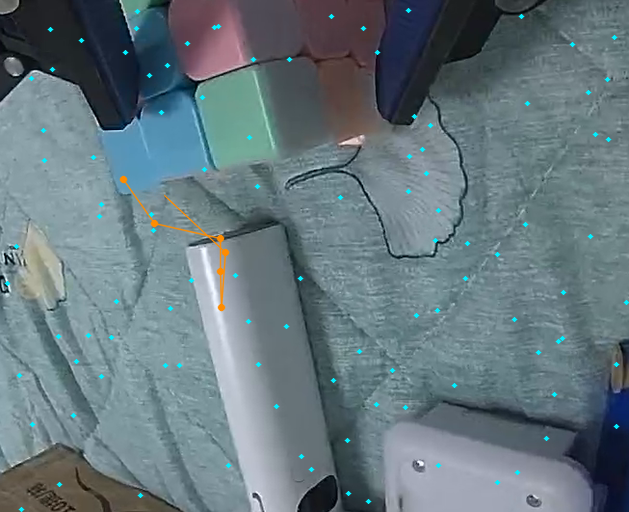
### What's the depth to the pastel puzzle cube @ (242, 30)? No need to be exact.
~0.10 m

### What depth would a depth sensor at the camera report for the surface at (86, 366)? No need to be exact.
~0.30 m

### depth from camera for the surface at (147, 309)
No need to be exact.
~0.25 m

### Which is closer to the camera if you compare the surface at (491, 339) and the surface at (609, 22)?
The surface at (609, 22)

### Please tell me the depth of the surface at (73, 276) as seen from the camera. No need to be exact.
~0.28 m

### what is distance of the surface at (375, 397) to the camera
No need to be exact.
~0.19 m

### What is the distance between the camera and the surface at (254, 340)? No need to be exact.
~0.18 m

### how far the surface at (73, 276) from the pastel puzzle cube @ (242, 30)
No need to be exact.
~0.21 m

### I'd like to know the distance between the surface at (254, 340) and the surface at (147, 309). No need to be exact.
~0.09 m

